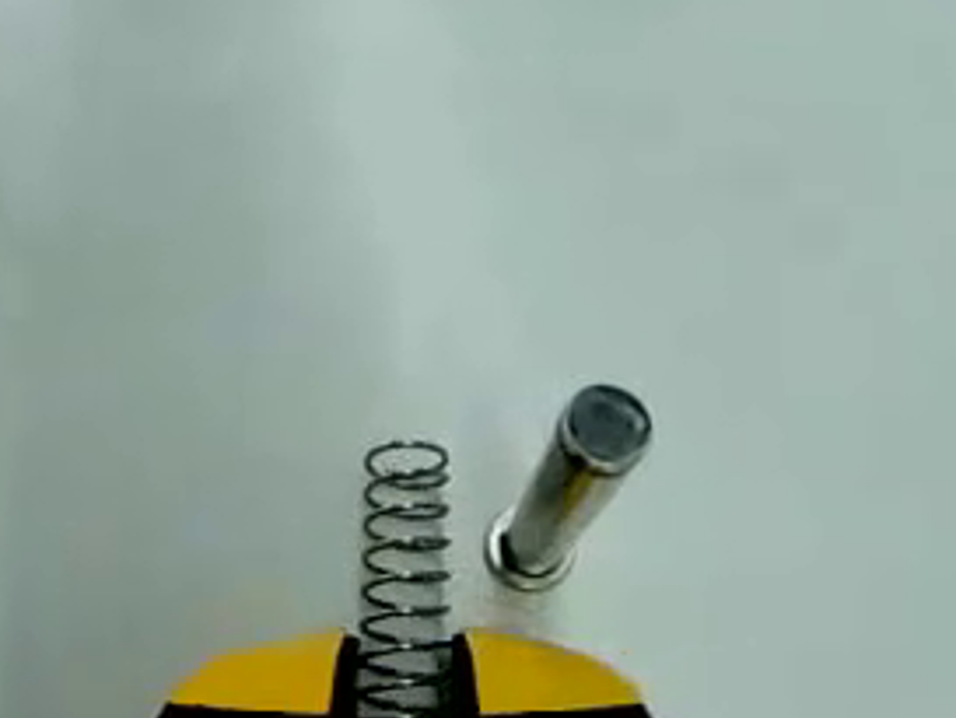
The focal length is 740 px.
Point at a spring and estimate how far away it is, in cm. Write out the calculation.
Position in the image: (397, 583)
Edges: (358, 583), (449, 583)
Span in pixels = 449 − 358 = 91 px
Physical span ≈ 1.7 cm
Distance from the camera = focal length × physical span ÷ span in pixels = 740 × 1.7 ÷ 91 = 13.8 cm
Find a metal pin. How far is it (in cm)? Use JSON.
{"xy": [569, 485], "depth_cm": 8.7}
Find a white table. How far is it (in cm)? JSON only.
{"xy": [852, 124], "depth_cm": 21.2}
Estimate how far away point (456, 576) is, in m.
0.13
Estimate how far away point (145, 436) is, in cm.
14.5
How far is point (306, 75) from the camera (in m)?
0.21
